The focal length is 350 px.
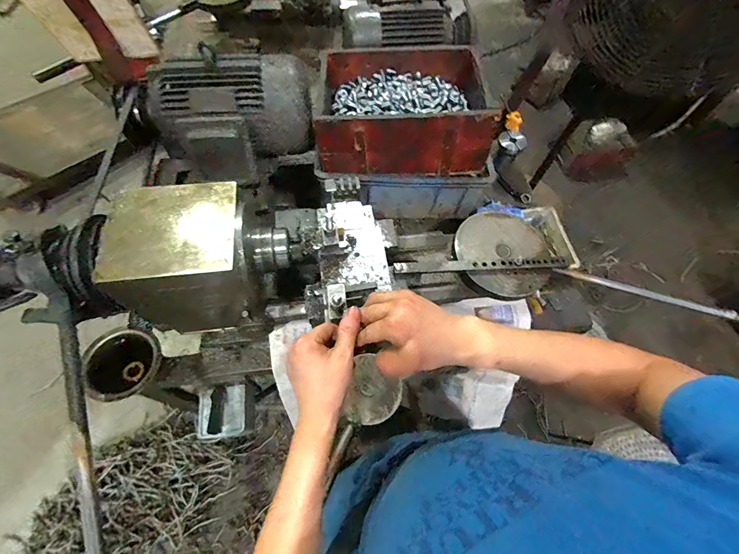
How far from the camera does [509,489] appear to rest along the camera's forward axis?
0.269 meters

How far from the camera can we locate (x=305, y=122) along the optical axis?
714mm

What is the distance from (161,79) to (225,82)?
0.375 ft

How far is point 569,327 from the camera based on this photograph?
792 millimetres

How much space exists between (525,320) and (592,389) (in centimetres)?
40.7

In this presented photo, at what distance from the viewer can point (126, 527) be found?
1.075 m

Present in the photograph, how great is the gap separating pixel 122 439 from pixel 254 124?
118.5cm

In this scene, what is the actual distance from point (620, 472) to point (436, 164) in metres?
0.649

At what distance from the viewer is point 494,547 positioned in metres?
0.226

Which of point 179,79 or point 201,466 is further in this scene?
point 201,466

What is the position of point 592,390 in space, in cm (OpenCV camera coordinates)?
(22.9, 11.6, 35.7)

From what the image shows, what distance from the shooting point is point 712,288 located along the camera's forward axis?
1.845 m

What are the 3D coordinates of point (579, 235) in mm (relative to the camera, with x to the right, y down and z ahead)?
(1254, -249, 2082)

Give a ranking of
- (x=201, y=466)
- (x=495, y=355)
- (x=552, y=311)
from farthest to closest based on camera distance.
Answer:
(x=201, y=466), (x=552, y=311), (x=495, y=355)

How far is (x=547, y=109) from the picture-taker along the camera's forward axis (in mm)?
2400

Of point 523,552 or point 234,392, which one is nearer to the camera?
point 523,552

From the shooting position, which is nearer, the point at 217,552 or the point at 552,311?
the point at 552,311

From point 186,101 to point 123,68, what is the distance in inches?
13.11

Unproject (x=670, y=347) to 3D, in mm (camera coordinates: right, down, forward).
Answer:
(1404, 330, 1629)

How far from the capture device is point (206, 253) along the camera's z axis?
0.470 metres

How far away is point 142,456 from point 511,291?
49.30 inches

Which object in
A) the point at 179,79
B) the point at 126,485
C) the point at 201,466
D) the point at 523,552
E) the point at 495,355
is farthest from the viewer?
the point at 201,466

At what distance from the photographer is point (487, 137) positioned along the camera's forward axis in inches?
27.01
